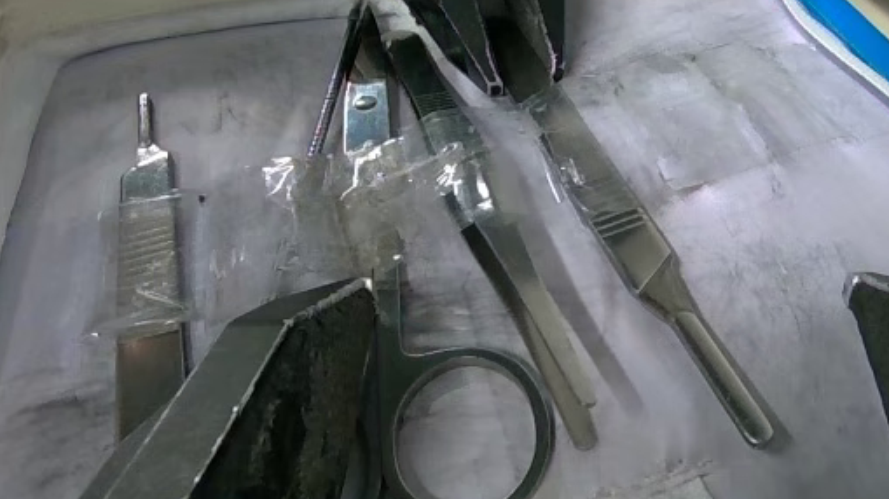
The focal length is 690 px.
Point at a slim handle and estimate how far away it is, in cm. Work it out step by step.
Location: (732, 386)
Edge pixels: (682, 311), (768, 440)
Span in pixels = √((768 - 682)² + (440 - 311)²) = 155 px
Physical span ≈ 2.3 cm
Depth = focal length · physical span / span in pixels = 690 · 2.3 / 155 = 10.2 cm
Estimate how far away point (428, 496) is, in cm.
9.3
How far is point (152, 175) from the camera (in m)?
0.128
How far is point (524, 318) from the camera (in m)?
0.107
